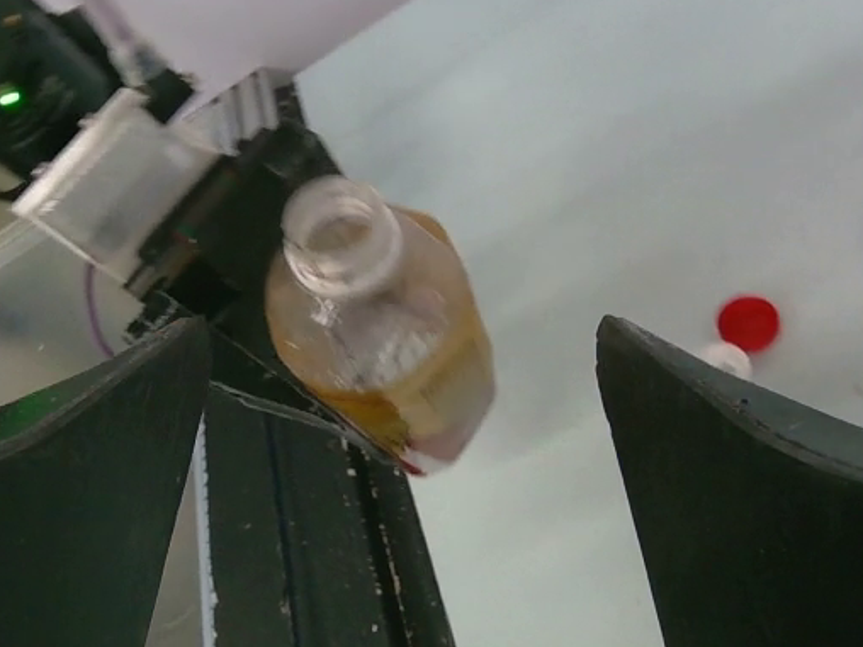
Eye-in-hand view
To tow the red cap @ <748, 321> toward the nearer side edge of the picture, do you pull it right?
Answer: yes
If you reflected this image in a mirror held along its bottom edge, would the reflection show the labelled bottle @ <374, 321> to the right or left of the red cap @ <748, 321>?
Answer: left
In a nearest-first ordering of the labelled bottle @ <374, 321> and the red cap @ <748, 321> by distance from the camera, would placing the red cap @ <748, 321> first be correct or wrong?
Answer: wrong
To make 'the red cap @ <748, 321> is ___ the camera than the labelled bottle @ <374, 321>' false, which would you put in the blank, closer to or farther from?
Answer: closer to
